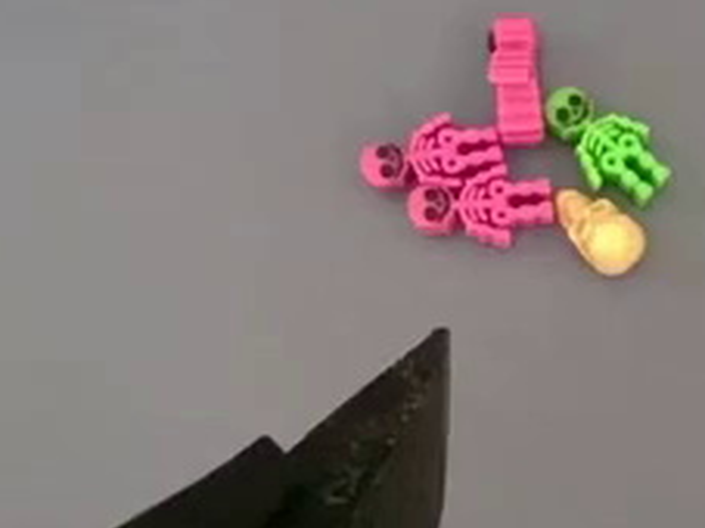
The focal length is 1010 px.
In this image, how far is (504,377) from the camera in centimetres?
24.2

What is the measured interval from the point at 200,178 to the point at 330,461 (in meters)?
0.20

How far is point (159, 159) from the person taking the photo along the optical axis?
27.1 cm

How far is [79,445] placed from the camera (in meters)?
0.26

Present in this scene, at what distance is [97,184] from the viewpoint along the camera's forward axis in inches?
10.76

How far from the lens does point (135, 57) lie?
279 millimetres

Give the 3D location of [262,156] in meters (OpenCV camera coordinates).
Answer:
(-0.023, -0.028, 0.266)

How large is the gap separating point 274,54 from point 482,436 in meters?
0.11

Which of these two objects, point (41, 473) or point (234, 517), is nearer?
point (234, 517)

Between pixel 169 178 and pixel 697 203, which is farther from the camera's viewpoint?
pixel 169 178

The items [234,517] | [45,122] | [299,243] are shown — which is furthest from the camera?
[45,122]

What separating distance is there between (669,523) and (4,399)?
0.17 metres

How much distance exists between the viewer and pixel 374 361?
9.82 inches

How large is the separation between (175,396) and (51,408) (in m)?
0.03

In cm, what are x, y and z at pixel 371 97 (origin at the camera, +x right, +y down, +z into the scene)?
(0.5, -4.4, 26.3)

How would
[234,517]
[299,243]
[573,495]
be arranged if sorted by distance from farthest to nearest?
1. [299,243]
2. [573,495]
3. [234,517]

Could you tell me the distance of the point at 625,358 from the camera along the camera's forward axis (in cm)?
23.7

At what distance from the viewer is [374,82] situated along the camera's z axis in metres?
0.26

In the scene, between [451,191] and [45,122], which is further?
[45,122]

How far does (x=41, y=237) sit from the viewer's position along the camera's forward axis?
0.27 m

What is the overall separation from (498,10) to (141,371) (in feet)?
0.42

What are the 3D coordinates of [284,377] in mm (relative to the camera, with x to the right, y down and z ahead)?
(-16, 27, 253)

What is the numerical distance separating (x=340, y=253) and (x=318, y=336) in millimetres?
21
